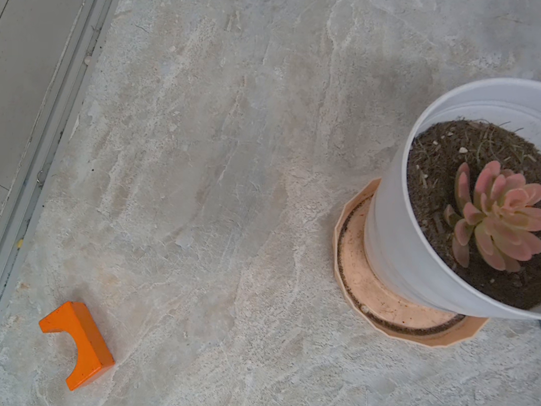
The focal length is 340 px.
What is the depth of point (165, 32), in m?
0.37
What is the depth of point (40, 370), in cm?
29.2
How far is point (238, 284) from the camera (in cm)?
30.0
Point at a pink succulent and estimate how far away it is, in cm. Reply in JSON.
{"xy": [503, 218], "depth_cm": 19.8}
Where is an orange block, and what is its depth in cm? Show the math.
Location: (70, 319)
Edge pixels: (57, 308), (93, 378)
Apparent size = sqrt((93 - 57)^2 + (378 - 308)^2) = 79 px
Real size ≈ 5.9 cm
Distance = focal length * real size / apparent size = 340 * 5.9 / 79 = 25.4 cm
